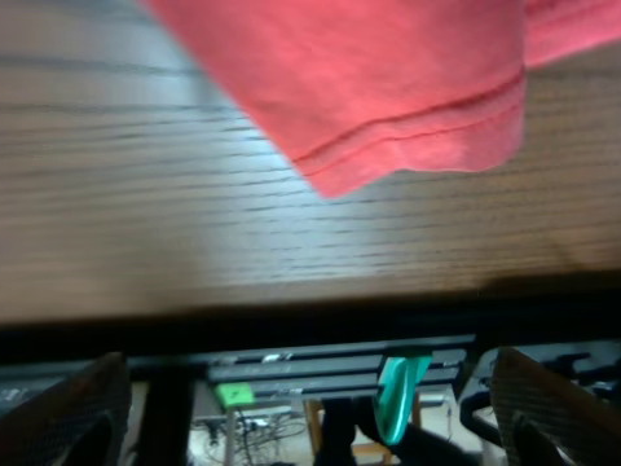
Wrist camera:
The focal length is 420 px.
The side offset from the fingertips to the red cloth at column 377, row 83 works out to 2.0 cm right.
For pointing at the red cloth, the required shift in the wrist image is up.
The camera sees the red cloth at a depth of 12.0 cm.
